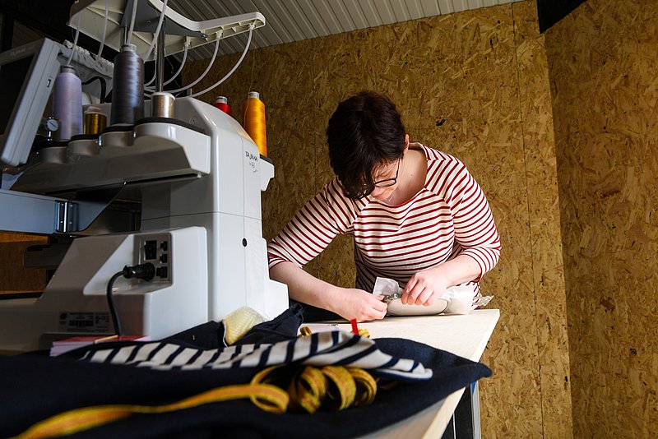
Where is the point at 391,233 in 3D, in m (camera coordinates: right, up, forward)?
(0.20, -0.04, 1.54)

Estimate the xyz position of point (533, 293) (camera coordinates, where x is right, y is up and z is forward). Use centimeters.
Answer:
(120, -43, 279)

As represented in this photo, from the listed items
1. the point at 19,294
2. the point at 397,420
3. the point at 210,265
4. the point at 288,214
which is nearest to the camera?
the point at 397,420

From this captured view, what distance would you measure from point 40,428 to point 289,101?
3.37 meters

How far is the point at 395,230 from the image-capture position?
1537mm

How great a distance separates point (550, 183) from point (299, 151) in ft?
5.54

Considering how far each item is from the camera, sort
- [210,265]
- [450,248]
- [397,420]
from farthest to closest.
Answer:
[450,248]
[210,265]
[397,420]

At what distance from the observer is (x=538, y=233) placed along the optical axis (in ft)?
9.21

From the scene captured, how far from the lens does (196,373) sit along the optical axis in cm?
40

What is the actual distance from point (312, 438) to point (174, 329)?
19.7 inches

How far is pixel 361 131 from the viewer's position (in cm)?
123

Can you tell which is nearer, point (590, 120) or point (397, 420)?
point (397, 420)

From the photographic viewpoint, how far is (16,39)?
270cm

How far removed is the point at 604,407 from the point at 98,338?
102 inches

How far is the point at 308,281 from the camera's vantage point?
1.29 meters

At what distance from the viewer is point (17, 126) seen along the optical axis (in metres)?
0.87

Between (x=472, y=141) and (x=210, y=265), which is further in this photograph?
(x=472, y=141)

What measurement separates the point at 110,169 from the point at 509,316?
8.27 feet

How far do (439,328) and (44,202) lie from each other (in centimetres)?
85

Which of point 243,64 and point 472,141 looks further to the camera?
point 243,64

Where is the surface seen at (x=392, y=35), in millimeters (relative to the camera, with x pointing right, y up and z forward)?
(448, 1291, 3320)

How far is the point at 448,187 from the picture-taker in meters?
1.46

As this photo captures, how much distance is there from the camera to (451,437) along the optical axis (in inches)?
46.8
